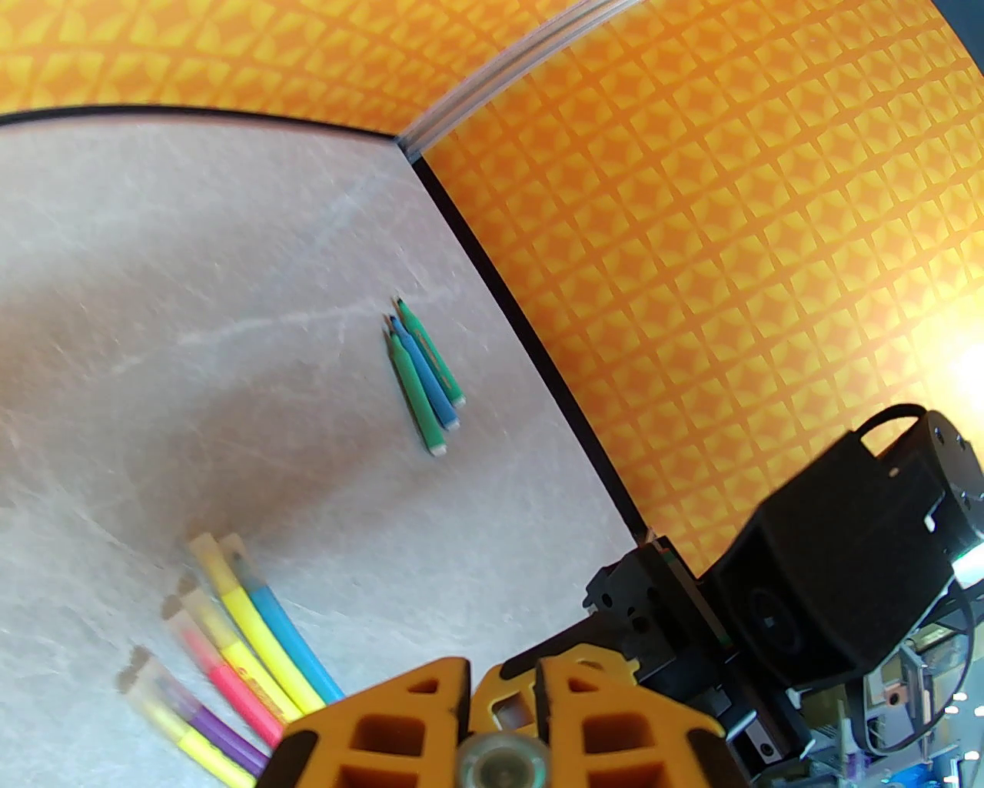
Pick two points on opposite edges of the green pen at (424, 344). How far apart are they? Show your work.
Real size ≈ 12.3 cm
Endpoints: (397, 298), (460, 404)
Apparent size = √((460 − 397)² + (404 − 298)²) = 123 px
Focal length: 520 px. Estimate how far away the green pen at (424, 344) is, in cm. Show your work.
Depth = focal length × real size / apparent size = 520 × 12.3 / 123 = 52.0 cm
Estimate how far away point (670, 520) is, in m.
0.78
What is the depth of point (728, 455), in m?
0.71
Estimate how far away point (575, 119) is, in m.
0.65
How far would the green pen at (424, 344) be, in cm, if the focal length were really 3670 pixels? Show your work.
Depth = focal length × real size / apparent size = 3670 × 12.3 / 123 = 367.0 cm
